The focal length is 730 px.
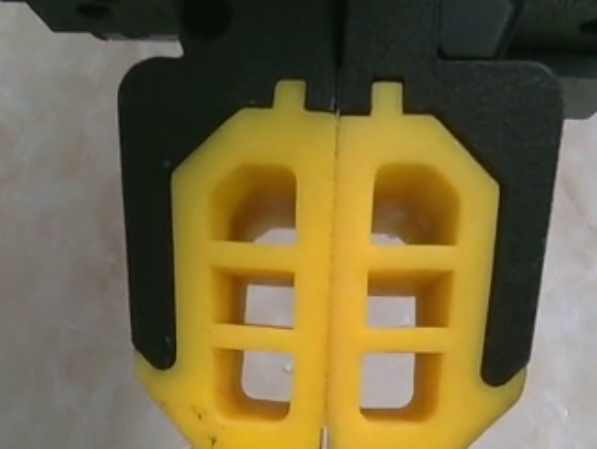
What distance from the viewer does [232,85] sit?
8.6 cm

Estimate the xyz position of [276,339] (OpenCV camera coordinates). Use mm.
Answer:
(-3, 15, 91)

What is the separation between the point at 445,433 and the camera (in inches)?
3.61

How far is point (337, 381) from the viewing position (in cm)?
9.1

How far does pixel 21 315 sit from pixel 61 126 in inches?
4.37

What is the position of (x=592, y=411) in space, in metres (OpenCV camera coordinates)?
(0.125, 0.079, 0.298)

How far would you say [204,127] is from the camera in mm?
87

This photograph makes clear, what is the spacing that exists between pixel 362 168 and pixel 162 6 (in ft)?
0.139

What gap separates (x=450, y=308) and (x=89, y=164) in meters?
0.331

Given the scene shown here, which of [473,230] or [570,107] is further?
[570,107]

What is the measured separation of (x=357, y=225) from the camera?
8.7 cm

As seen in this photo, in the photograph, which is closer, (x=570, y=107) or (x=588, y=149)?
(x=570, y=107)

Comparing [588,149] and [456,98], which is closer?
[456,98]

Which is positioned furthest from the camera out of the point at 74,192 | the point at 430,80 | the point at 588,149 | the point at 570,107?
the point at 74,192

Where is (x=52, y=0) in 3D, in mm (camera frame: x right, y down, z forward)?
(-35, -32, 106)

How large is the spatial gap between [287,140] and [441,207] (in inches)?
0.84

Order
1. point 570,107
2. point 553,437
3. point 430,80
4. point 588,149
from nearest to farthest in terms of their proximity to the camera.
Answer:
point 430,80
point 570,107
point 553,437
point 588,149

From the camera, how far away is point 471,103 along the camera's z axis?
0.084m

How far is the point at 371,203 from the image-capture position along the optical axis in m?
0.090

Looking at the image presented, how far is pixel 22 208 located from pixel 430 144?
33.8cm

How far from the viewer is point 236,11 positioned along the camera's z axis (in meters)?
0.087

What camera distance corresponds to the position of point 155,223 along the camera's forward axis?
0.089 m
